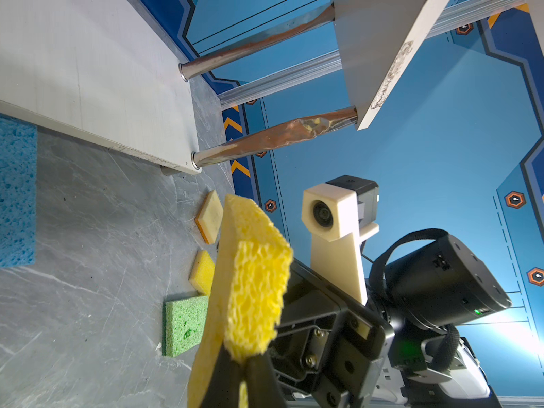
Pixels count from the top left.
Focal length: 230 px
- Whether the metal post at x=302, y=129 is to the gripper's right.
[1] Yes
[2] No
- 1
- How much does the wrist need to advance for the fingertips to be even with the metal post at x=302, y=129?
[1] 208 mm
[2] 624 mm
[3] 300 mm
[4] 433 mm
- 3
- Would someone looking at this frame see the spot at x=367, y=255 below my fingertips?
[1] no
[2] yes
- 1
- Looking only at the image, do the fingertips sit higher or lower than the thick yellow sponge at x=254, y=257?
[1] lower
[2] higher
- 1
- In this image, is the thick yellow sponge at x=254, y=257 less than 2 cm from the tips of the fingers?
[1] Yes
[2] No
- 2
